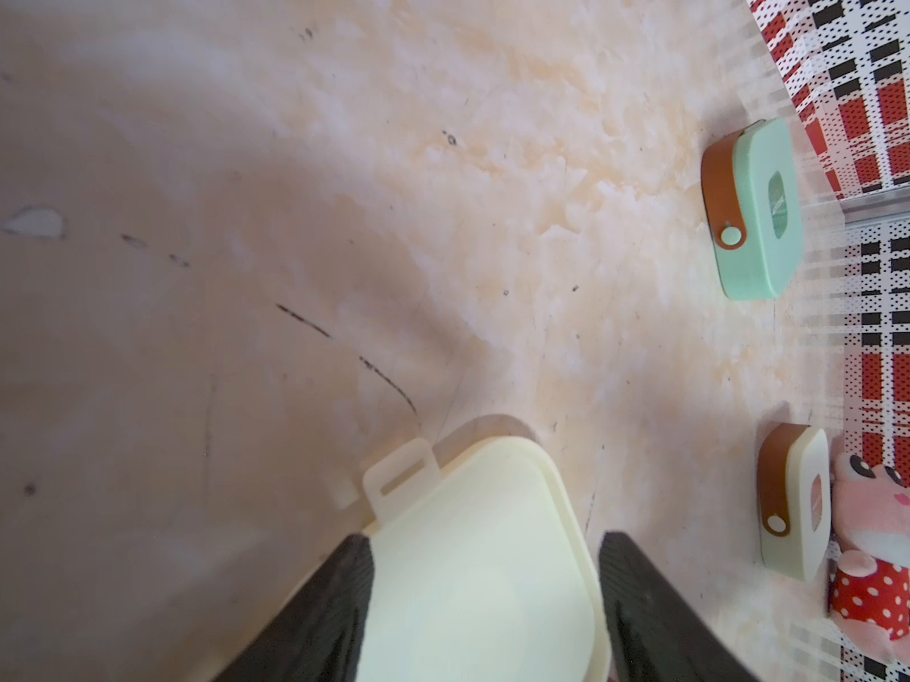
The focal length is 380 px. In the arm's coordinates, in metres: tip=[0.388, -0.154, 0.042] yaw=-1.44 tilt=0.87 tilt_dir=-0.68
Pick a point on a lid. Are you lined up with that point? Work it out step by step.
Lid: pixel (484, 607)
Where the gripper would land if lowered vertically: (426, 522)
Error right in the image ≈ 0.023 m
Error up in the image ≈ -0.032 m
Image right, in the arm's axes = (cos(yaw), sin(yaw)) = (cos(-1.44), sin(-1.44)) = (0.130, -0.991)
Image up, in the arm's axes = (-sin(yaw), cos(yaw)) = (0.991, 0.130)
Move = error right × image right + error up × image up = 0.023 × (0.130, -0.991) + (-0.032) × (0.991, 0.130) = (-0.029, -0.027) m
Goal = tip + move = (0.388, -0.154) + (-0.029, -0.027) = (0.359, -0.181) m
Length of the move = √((-0.029)² + (-0.027)²) = 0.040 m
Lined up (within 0.02 m)? 0.040 ≥ 0.02, so no
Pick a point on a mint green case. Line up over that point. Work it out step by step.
Mint green case: pixel (757, 268)
Where the gripper would land if lowered vertically: (426, 522)
Error right in the image ≈ 0.230 m
Error up in the image ≈ 0.103 m
Image right, in the arm's axes = (cos(yaw), sin(yaw)) = (cos(-1.44), sin(-1.44)) = (0.130, -0.991)
Image up, in the arm's axes = (-sin(yaw), cos(yaw)) = (0.991, 0.130)
Move = error right × image right + error up × image up = 0.230 × (0.130, -0.991) + 0.103 × (0.991, 0.130) = (0.132, -0.215) m
Goal = tip + move = (0.388, -0.154) + (0.132, -0.215) = (0.520, -0.369) m
Length of the move = √(0.132² + (-0.215)²) = 0.252 m
Already lined up (within 0.02 m)? 0.252 ≥ 0.02, so no
